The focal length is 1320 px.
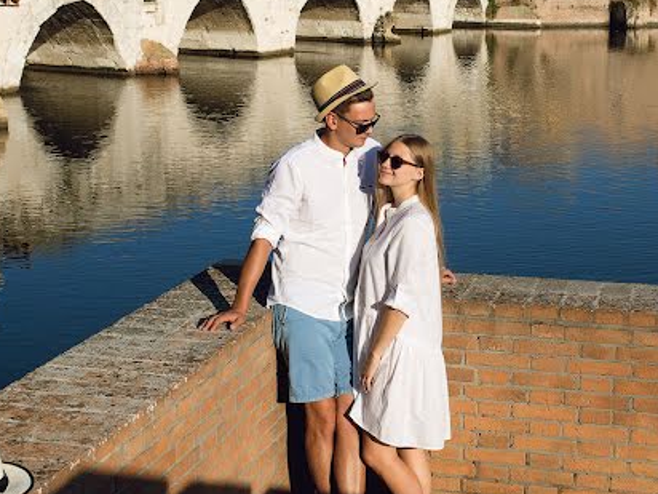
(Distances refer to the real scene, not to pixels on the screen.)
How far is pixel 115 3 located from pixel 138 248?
63.6 feet

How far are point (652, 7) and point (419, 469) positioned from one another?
65.2 meters

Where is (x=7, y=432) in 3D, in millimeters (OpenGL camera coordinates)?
(-1127, -649, -4729)

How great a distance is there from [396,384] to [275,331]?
69cm

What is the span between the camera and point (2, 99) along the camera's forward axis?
3227 centimetres

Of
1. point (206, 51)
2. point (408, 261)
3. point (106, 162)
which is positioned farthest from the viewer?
point (206, 51)

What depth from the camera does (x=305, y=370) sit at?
19.4 feet

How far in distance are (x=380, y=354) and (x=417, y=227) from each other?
1.83 feet

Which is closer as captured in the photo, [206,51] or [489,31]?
[206,51]

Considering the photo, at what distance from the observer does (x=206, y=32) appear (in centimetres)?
4790

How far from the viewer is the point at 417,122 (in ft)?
105

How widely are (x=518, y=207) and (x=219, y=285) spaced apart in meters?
16.1

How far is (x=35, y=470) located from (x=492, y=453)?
8.78 feet

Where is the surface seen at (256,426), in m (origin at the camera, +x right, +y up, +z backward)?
(-0.33, -0.81, -6.03)

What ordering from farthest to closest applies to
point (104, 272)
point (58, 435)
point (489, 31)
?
point (489, 31)
point (104, 272)
point (58, 435)

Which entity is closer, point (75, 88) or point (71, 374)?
point (71, 374)

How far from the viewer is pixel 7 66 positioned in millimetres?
32669

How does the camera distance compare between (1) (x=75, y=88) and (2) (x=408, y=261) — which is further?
(1) (x=75, y=88)

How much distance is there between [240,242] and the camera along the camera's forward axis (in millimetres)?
19483

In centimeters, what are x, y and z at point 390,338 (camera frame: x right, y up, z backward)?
(26, -38, -554)

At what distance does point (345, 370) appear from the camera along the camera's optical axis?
235 inches

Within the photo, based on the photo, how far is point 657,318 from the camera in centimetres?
595

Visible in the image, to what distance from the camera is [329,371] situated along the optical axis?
19.5 ft
